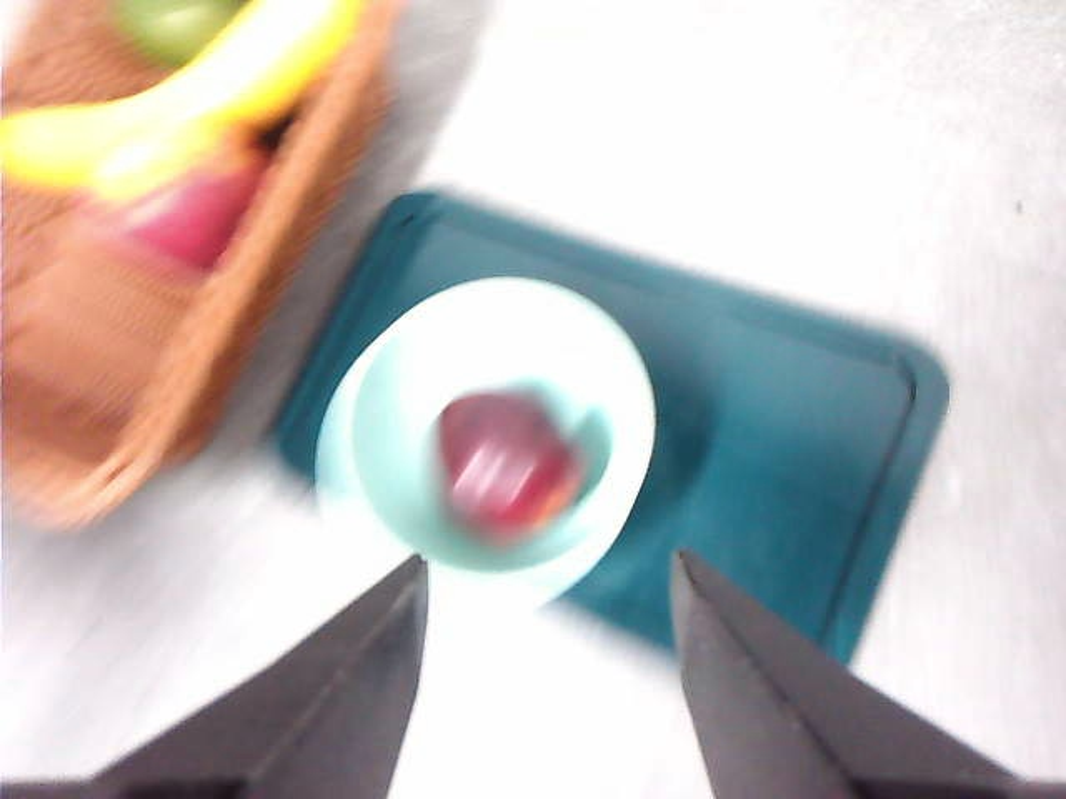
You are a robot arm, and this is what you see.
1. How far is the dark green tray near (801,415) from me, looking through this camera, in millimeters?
Roughly 309 mm from the viewpoint.
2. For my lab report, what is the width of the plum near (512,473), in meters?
0.050 m or so.
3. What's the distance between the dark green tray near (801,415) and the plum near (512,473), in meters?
0.125 m
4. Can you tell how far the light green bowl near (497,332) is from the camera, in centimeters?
Looks like 31.0 cm.
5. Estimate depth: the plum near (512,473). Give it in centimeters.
27.1 cm.
